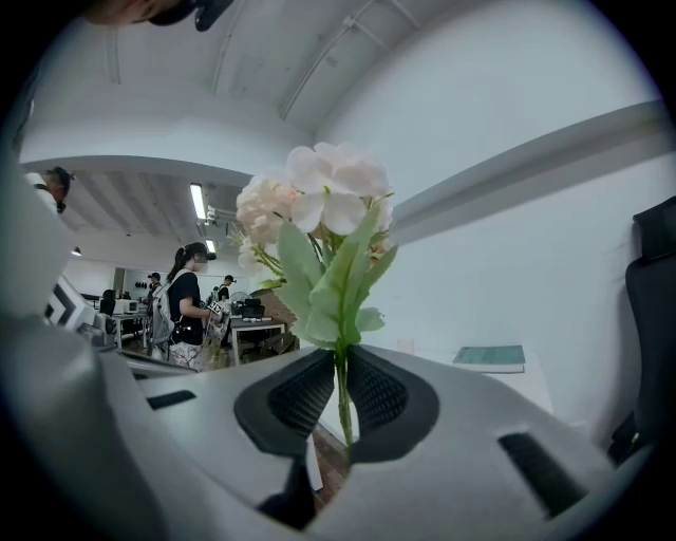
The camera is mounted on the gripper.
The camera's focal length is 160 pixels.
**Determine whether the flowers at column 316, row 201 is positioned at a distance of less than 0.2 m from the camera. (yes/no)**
yes

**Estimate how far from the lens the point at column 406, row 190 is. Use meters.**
0.68 m

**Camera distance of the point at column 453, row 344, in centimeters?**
59 cm

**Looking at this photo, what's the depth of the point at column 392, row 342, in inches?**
34 in

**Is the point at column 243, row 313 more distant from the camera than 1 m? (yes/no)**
yes

